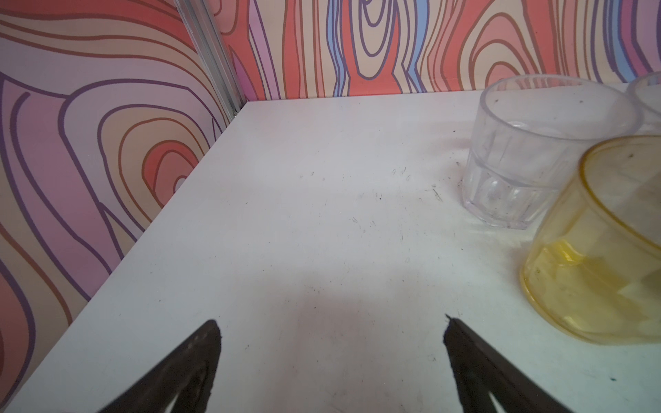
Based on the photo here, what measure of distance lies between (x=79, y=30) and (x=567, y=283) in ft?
1.51

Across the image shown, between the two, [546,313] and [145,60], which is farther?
[145,60]

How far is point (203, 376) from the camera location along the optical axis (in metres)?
0.08

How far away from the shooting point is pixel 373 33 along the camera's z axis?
1.190 feet

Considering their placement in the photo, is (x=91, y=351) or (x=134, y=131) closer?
(x=91, y=351)

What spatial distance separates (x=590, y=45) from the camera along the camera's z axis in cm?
32.6

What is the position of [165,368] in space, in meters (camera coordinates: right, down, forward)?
(-0.050, 0.046, 0.069)

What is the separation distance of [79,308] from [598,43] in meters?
0.72

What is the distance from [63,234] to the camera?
9.32 inches

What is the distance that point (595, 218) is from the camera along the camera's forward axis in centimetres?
10.4

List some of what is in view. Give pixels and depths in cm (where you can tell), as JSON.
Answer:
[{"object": "amber glass", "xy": [601, 250]}, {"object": "clear glass", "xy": [529, 153]}, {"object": "bare tabletop", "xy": [322, 214], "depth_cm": 23.6}]

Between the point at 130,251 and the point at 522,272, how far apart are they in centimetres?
35.5

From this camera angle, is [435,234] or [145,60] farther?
[145,60]

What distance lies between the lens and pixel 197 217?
257 mm

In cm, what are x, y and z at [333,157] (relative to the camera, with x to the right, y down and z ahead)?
(0.2, -5.3, 29.4)

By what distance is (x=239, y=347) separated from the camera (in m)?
0.17

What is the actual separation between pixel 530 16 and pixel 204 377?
0.50 meters

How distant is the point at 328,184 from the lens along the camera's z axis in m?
0.26
